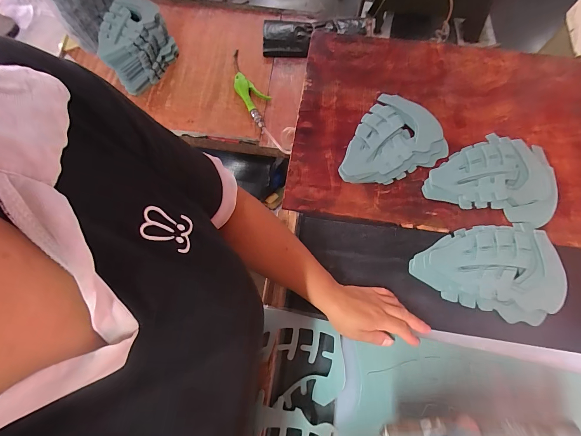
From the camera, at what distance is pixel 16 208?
0.145 meters

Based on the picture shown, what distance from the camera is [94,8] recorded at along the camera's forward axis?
0.807 metres

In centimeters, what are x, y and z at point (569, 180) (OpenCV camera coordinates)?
(49.0, -6.6, 53.8)

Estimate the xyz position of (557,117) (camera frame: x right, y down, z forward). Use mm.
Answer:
(507, -190, 584)

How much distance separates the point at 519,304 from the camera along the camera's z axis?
454mm

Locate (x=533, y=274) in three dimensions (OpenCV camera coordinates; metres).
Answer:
(0.373, 0.087, 0.466)

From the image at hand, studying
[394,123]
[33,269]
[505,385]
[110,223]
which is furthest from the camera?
[394,123]

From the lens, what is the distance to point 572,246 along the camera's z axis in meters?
0.501

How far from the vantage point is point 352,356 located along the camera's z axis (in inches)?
16.53

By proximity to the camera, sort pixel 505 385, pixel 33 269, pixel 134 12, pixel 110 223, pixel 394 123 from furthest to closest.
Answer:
pixel 134 12 > pixel 394 123 > pixel 505 385 > pixel 110 223 > pixel 33 269

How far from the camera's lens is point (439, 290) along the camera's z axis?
47.2 cm

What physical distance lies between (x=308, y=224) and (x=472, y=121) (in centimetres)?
37.8

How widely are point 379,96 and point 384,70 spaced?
6.3cm

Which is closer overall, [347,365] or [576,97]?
[347,365]

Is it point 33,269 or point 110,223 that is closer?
point 33,269

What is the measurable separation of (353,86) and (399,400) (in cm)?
54.7

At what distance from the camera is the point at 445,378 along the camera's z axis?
40.6 centimetres

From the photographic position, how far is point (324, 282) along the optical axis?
41.6 cm

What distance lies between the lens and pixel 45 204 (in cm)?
15.2

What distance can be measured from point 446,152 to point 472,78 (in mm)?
181

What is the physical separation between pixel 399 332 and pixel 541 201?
1.109ft

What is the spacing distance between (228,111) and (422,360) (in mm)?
746

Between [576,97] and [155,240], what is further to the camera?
[576,97]
